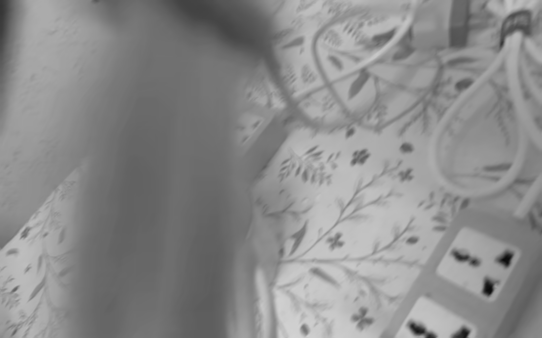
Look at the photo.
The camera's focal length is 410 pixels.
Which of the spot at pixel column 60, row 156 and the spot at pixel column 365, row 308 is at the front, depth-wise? the spot at pixel column 365, row 308
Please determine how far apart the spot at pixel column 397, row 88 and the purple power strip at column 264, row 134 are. 13.2 centimetres
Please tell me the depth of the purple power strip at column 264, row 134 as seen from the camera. 40.3 centimetres
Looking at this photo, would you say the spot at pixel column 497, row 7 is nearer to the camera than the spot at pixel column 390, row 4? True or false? true
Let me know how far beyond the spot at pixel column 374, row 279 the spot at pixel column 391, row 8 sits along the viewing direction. 17.8 centimetres
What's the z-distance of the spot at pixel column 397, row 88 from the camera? 39.7 centimetres
